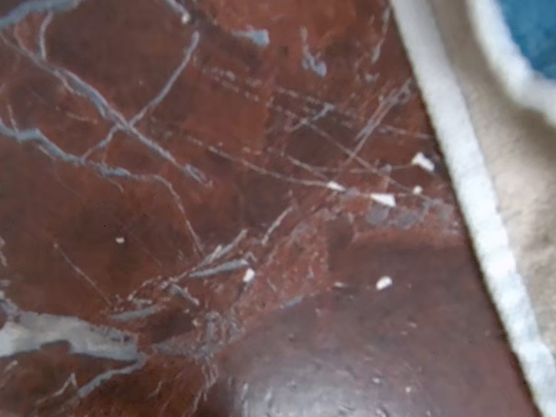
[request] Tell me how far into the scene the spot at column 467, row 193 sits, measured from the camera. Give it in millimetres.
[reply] ~111 mm.
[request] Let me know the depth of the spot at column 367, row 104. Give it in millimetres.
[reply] ~104 mm.
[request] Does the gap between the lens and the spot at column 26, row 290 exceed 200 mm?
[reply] No.
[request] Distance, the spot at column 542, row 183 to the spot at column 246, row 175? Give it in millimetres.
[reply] ~67 mm.
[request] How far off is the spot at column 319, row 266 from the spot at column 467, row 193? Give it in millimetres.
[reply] ~36 mm.
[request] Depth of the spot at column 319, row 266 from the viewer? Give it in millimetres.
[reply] ~100 mm.
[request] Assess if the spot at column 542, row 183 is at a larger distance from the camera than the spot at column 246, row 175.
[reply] Yes.
